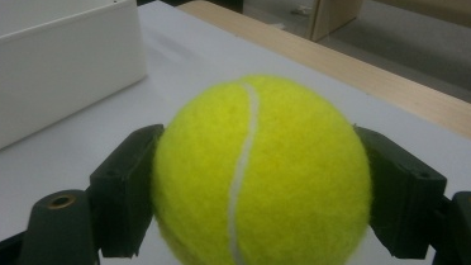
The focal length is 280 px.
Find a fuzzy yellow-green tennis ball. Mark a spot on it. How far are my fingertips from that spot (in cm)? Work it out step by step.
Where the fingertips would meet: at (250, 138), depth ≈ 11.2 cm
Fuzzy yellow-green tennis ball: at (261, 179), depth ≈ 6.4 cm
Forward = object depth − fingertip depth = 6.4 − 11.2 = -4.8 cm
Right of the fingertips ≈ -0.1 cm
Down from the fingertips ≈ 0.7 cm
Total distance = √(forward² + right² + down²) = √((-4.8)² + (-0.1)² + 0.7²) = 4.9 cm
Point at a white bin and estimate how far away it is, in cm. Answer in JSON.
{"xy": [52, 50], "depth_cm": 23.2}
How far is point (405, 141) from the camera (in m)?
0.26
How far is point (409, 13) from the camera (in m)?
2.11
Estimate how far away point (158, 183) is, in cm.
7.7
